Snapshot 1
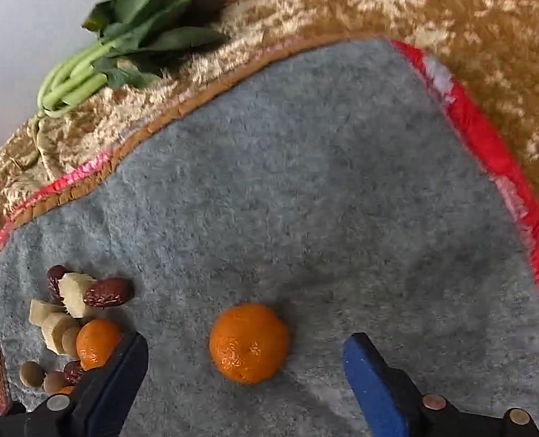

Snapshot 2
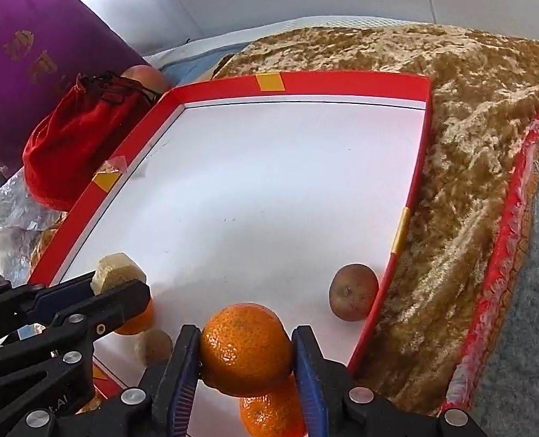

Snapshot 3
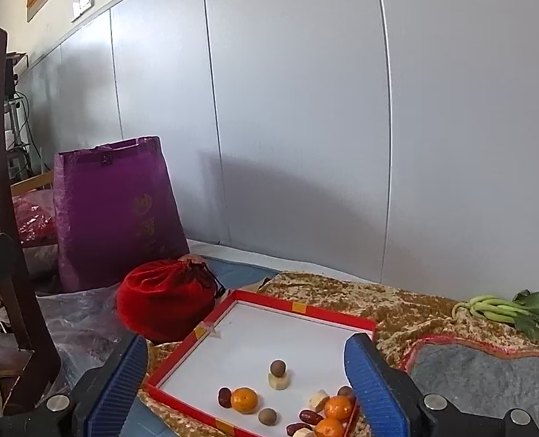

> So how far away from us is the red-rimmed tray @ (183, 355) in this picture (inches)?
17.5
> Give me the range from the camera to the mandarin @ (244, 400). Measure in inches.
13.9
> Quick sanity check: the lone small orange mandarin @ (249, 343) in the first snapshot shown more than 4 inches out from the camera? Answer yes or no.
yes
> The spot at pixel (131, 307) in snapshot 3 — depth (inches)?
19.0
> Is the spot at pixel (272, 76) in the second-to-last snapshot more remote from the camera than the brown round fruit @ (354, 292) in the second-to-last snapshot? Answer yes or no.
yes
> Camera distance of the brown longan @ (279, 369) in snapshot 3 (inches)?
15.6
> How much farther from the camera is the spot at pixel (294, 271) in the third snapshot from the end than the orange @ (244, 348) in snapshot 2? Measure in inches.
2.0
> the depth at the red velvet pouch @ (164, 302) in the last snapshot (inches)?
19.0
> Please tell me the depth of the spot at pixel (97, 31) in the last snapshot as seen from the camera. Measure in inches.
33.2
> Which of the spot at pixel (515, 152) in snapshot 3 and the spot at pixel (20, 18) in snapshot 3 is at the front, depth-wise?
spot at pixel (515, 152) in snapshot 3
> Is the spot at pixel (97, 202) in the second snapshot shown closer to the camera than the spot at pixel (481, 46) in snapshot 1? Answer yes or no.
no
